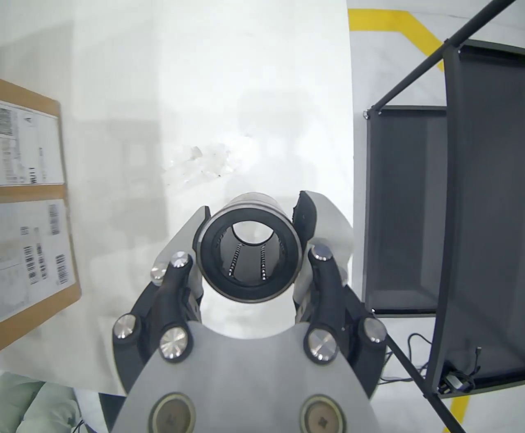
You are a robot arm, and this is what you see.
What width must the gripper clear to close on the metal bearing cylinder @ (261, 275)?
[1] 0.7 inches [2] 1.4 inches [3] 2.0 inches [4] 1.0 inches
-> 3
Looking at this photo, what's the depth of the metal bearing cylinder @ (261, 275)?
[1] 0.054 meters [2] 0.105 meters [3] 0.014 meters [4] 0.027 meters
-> 2
